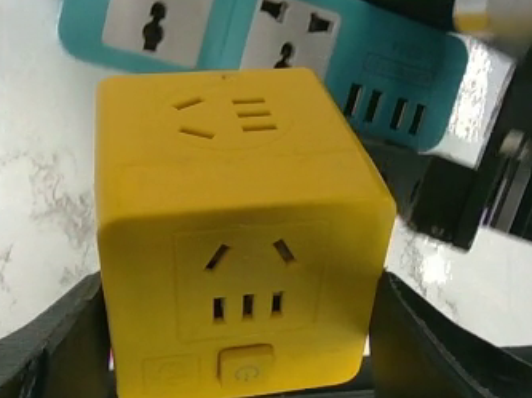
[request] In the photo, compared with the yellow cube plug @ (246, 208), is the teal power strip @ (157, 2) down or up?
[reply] up
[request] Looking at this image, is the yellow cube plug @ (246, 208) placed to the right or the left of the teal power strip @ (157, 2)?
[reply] right
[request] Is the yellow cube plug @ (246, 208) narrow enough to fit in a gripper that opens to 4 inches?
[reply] Yep.
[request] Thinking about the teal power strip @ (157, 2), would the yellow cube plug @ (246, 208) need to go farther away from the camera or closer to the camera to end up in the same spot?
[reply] farther
